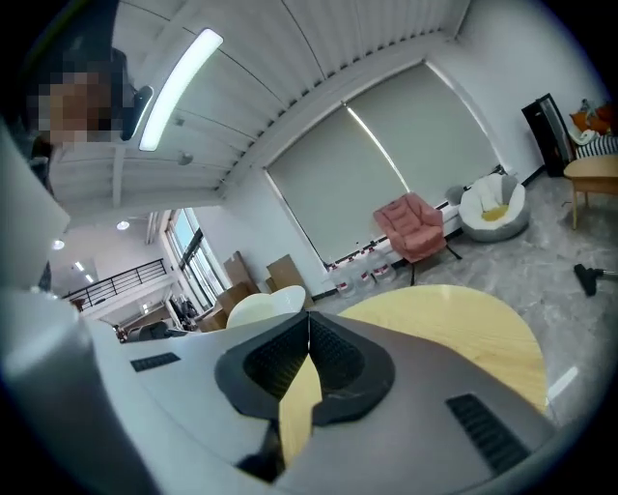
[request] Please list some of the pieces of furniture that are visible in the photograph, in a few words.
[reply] Armchair, beanbag-style seat, wooden tables
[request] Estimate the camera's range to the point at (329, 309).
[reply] It's 1.9 metres away.
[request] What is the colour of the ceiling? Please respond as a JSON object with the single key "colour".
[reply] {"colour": "white"}
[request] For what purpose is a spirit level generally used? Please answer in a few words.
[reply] Checking whether surfaces are level or plumb
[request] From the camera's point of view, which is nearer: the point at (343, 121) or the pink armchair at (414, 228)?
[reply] That's the pink armchair at (414, 228).
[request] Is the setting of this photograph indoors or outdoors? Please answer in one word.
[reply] Indoors
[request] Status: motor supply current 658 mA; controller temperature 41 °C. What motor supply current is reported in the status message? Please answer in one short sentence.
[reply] The reported motor supply current is 658 mA.
